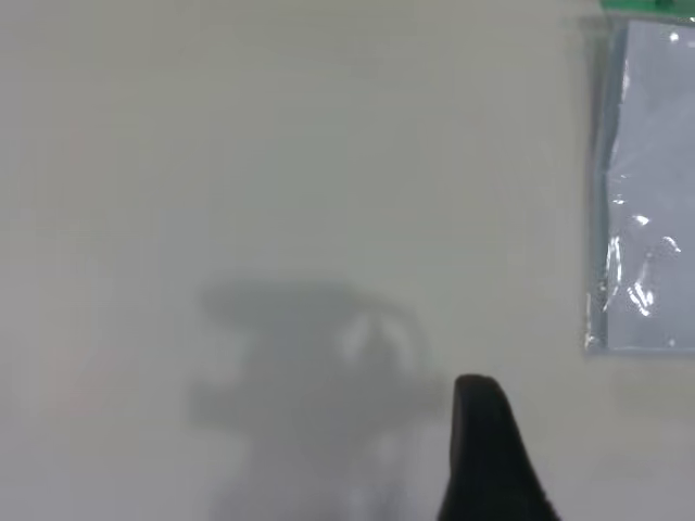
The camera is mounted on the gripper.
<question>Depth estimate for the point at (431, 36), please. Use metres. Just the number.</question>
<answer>0.468</answer>
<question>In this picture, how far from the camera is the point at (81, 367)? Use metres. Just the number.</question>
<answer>0.433</answer>
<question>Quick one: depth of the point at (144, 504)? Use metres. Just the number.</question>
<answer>0.424</answer>
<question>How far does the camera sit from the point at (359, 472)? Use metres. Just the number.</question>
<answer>0.430</answer>
